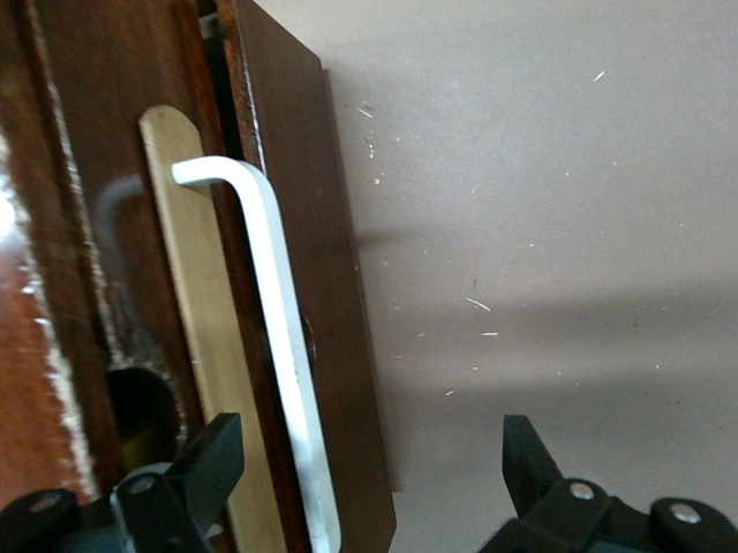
1. Range to the spot at pixel (717, 461) (meters)? Format: JSON
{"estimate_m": 0.26}
2. Give me the depth of the handle @ (277, 289). Give it in meters. Format: JSON
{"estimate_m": 0.15}
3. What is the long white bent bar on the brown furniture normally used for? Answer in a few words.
Pulling it open or closed
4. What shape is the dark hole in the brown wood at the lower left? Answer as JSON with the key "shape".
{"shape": "round"}
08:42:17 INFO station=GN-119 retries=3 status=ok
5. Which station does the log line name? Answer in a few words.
GN-119
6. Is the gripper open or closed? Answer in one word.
Open
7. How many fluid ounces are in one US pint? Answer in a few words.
16 fluid ounces
8. Which sits closer to the camera, the pale wood strip @ (203, 298) or the spot at pixel (484, 530), in this frame? Format: JSON
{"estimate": "pale wood strip @ (203, 298)"}
